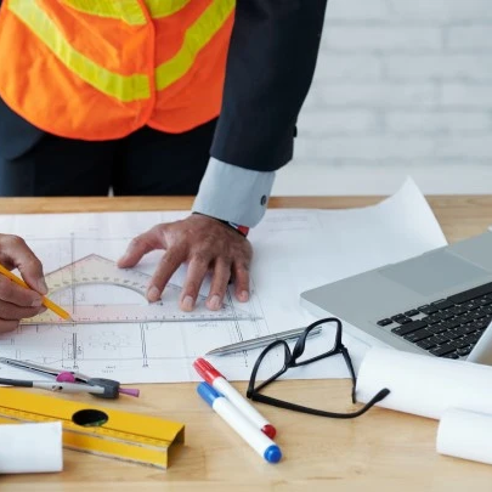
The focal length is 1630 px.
Q: Need depth of the clear plastic ruler located at (118, 312) from the camera. Give it in cm. Just the number.
A: 153
Q: Need depth of the eyeglasses from the camera. Give it in cm. Just the number.
A: 144
Q: Need depth of the blueprint located at (125, 307) from the camera. Give it in cm. Just the number.
A: 155
Q: Need depth of the laptop keyboard from the camera. Give it in cm. Just the number.
A: 150
Q: Need depth of point (11, 250) from the camera. Give it in cm. Just the number.
A: 154
